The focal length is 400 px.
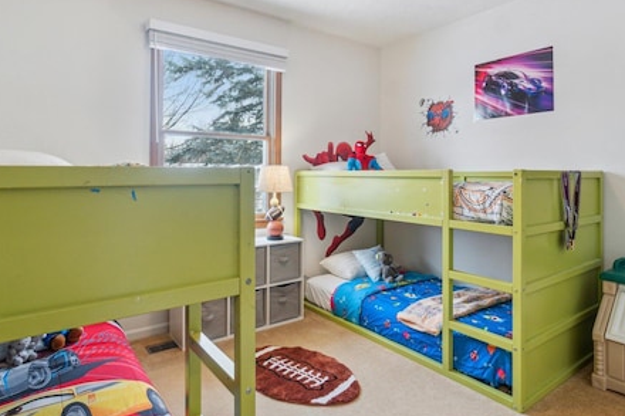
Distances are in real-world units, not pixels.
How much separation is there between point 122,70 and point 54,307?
239 cm

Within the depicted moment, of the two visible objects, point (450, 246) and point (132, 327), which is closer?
point (450, 246)

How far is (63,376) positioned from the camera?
156 cm

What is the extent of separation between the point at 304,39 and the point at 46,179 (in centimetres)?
320

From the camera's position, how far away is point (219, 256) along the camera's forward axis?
1.05 m

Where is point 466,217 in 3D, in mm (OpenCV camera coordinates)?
(914, 53, 2326)

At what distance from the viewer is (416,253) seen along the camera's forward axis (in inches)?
151

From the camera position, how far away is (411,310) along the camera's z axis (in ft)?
9.17

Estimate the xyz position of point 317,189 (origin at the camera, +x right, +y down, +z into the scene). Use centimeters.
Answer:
(5, -17, 344)

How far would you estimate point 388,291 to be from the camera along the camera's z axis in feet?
10.5

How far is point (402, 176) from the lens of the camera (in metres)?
2.67

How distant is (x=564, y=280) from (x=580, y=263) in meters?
0.23

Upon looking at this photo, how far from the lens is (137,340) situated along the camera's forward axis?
2982 millimetres

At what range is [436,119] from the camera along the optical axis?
3.60 meters

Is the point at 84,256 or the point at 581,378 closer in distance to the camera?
the point at 84,256

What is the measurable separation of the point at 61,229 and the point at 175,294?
285 mm

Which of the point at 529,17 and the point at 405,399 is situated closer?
the point at 405,399

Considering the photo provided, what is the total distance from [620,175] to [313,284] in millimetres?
2422

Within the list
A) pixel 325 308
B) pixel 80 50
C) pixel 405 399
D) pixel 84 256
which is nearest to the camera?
pixel 84 256

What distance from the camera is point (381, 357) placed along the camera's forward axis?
8.89ft

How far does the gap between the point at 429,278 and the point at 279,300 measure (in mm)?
1314

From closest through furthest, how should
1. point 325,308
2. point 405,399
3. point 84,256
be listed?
point 84,256 < point 405,399 < point 325,308

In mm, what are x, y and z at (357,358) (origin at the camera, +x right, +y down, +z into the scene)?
(298, 967, 2683)
